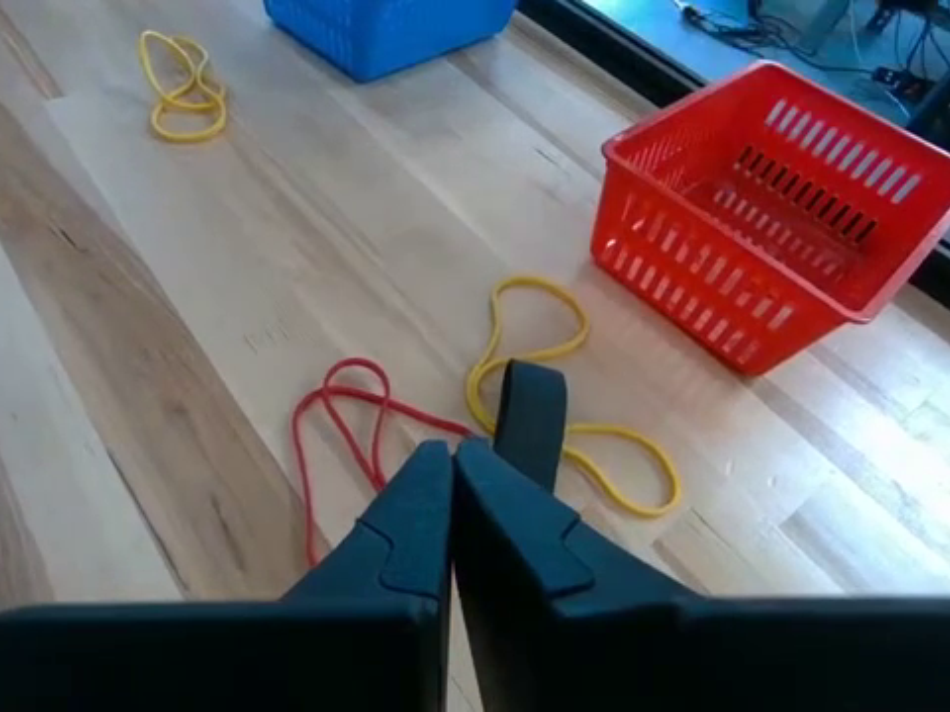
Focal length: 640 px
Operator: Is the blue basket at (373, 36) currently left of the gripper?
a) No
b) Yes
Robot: b) Yes
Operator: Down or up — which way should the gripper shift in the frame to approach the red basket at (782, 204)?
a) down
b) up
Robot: b) up
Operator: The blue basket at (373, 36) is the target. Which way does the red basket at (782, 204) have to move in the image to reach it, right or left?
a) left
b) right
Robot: a) left
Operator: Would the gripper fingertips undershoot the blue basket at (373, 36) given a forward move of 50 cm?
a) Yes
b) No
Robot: b) No
